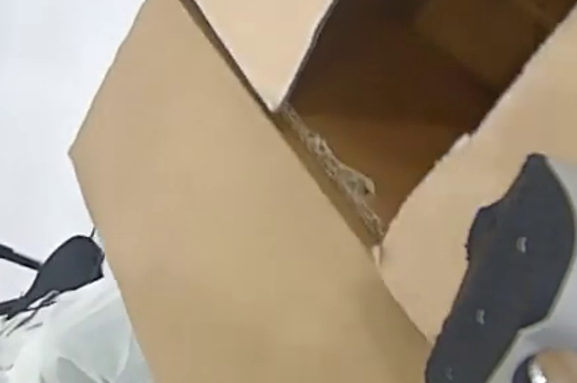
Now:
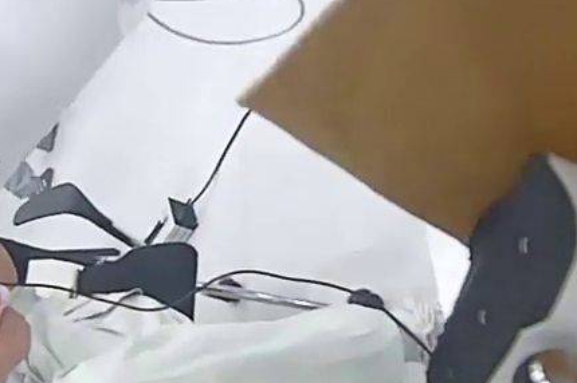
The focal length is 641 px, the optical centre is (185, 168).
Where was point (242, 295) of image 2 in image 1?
hidden
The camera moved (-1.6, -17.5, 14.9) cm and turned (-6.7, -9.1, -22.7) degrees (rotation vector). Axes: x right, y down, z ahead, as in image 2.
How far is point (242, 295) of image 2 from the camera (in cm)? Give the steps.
Match in image 1: hidden, so can't triangulate
Depth ~ 149.6 cm
